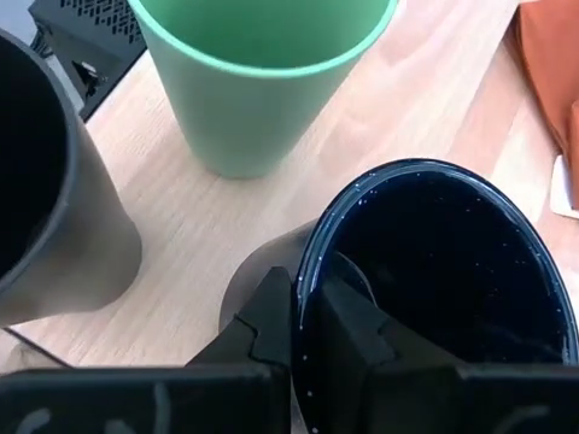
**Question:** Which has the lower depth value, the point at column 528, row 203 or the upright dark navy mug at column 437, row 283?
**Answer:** The upright dark navy mug at column 437, row 283

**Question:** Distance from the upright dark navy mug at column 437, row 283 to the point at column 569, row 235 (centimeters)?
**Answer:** 22 cm

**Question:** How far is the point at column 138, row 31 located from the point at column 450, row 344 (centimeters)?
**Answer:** 61 cm

